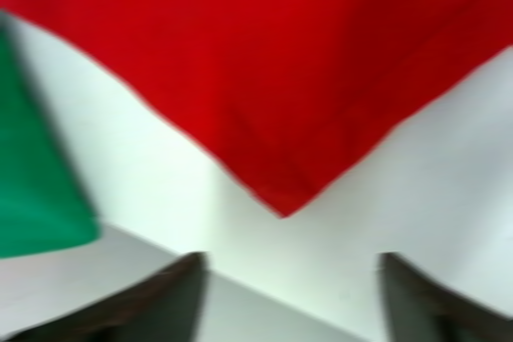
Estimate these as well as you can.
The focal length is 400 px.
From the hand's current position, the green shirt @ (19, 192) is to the left.
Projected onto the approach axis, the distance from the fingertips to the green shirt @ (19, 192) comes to 69 mm.
